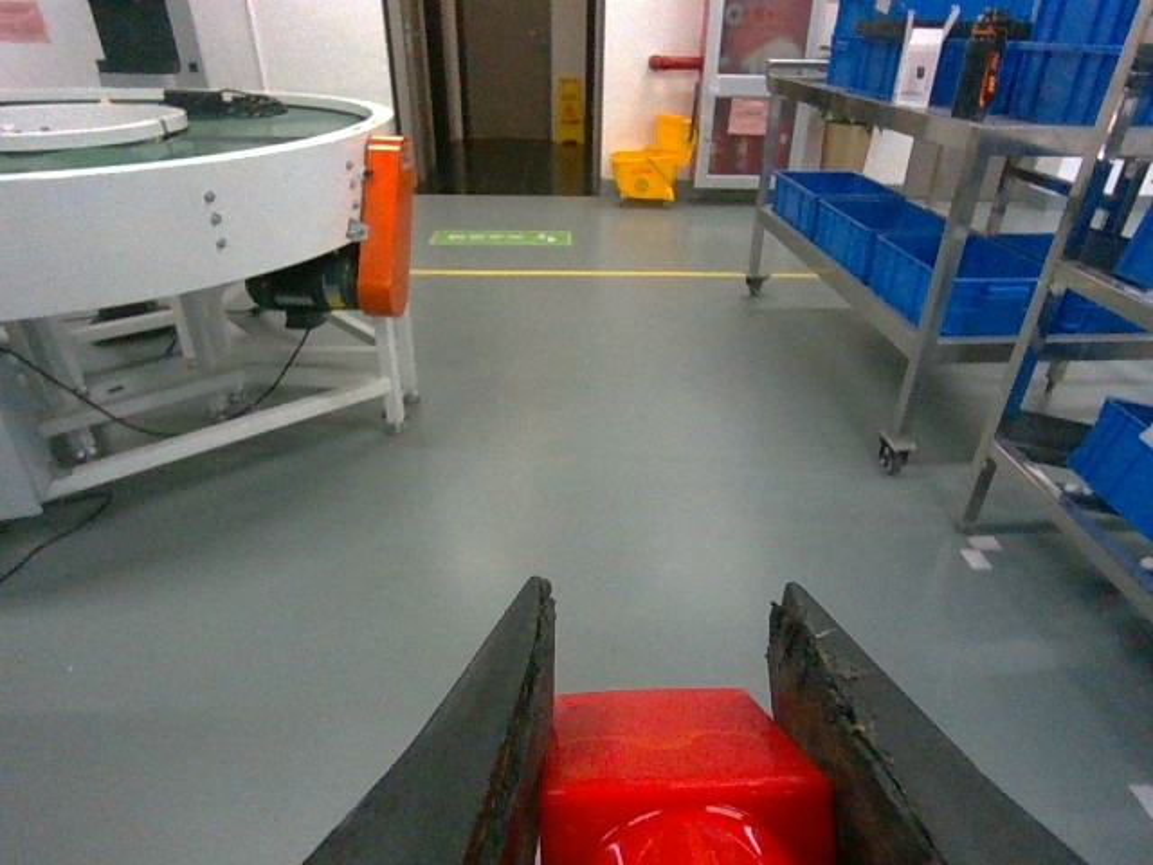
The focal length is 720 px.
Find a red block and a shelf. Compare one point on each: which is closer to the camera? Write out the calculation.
Red block: pixel (685, 775), depth ≈ 7.9 cm
Shelf: pixel (941, 289), depth ≈ 175.2 cm
Comparison: 7.9 < 175.2
Closer: red block
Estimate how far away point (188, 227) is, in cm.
138.5
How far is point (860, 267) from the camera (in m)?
2.249
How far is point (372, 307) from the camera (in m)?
1.797
